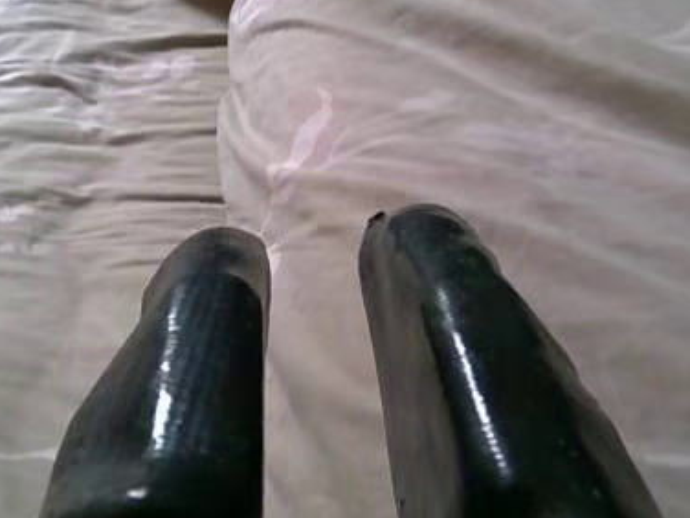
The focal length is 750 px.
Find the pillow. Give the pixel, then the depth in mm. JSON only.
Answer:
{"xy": [566, 131], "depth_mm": 323}

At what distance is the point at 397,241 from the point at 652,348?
188 millimetres

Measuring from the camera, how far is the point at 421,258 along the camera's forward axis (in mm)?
83

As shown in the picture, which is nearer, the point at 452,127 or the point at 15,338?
the point at 452,127

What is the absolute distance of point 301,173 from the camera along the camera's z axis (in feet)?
1.118

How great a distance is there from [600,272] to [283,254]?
13.2 cm

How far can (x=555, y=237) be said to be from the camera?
27.4 cm

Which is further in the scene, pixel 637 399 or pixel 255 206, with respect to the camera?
pixel 255 206

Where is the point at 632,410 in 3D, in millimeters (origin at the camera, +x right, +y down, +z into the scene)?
(87, 46, 232)

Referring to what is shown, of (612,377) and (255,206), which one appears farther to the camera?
(255,206)

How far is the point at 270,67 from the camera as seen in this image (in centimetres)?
43.7

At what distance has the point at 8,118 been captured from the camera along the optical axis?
20.98 inches

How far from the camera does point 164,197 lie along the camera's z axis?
1.563 ft

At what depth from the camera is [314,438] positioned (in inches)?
10.10

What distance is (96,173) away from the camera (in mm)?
494

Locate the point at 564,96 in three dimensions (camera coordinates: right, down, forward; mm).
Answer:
(100, -74, 345)

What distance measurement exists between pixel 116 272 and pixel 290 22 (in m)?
0.184

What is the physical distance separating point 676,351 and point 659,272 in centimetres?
3.7
